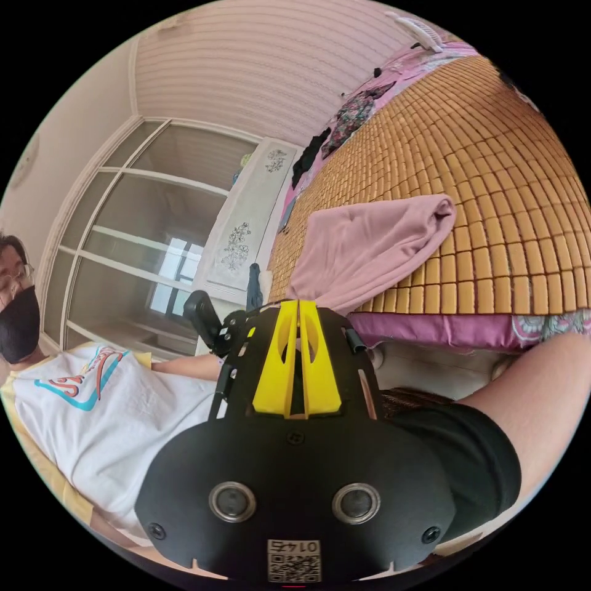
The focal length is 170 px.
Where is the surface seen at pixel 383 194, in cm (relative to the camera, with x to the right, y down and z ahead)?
(24.8, -29.6, 39.3)

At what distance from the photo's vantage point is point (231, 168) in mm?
1690

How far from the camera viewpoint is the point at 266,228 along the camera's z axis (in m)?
1.680

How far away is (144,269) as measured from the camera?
1.341 meters

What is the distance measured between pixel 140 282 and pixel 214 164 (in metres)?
1.633

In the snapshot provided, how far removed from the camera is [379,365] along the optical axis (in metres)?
0.947

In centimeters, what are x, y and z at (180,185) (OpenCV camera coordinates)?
(-130.7, -130.2, 144.8)

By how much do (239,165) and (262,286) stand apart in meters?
1.728

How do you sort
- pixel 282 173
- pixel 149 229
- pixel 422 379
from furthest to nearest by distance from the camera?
pixel 282 173, pixel 149 229, pixel 422 379

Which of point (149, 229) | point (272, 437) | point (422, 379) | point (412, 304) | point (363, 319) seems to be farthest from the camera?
point (149, 229)

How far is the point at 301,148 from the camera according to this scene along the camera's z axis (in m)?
1.834

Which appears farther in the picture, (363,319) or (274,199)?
(274,199)

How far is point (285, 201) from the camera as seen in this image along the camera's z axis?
172.5 centimetres

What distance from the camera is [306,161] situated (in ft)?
4.606

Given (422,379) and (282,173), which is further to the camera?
(282,173)

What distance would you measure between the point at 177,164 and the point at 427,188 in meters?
2.479

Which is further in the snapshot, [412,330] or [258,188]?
[258,188]

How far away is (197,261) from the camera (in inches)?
62.34

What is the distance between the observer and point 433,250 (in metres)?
0.237

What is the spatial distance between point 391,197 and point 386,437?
501 mm

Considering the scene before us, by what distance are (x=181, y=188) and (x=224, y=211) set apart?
66.1 centimetres

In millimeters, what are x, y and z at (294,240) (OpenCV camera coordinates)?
(-2, -382, 1065)

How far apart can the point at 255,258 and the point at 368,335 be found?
1.442m
